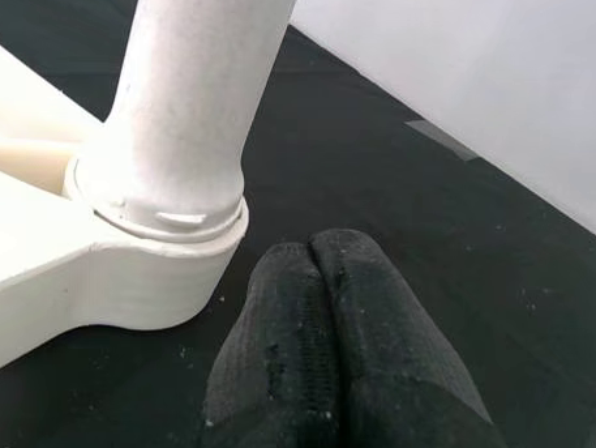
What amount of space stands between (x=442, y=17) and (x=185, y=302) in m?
0.405

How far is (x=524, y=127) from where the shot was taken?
0.467 m

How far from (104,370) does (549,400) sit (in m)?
0.216

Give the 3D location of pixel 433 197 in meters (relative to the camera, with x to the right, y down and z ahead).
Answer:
(0.101, -0.020, 0.398)

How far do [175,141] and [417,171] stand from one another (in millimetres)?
293

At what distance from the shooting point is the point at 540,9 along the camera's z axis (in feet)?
1.439

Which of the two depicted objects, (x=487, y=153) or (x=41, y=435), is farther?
(x=487, y=153)

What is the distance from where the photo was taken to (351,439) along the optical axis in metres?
0.062

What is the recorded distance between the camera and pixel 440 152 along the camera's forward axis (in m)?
0.476

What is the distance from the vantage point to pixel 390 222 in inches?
13.50

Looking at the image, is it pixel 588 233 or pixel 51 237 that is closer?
pixel 51 237

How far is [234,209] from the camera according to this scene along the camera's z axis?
0.642 ft

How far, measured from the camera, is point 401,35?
51.5 cm

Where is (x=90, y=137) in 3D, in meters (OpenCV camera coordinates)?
(-0.076, -0.032, 0.192)

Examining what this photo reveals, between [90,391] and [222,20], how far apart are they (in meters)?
0.122

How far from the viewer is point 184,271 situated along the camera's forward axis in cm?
18.6

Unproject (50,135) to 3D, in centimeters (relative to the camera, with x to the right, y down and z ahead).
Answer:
(-9.7, -3.5, 20.3)

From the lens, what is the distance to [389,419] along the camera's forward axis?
5.9 centimetres

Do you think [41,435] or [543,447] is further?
[543,447]

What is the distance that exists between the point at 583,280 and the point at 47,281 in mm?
369

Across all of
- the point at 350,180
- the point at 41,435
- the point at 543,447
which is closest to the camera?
the point at 41,435

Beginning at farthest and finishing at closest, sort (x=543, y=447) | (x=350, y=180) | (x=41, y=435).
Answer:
(x=350, y=180) → (x=543, y=447) → (x=41, y=435)

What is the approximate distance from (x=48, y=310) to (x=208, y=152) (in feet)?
0.230
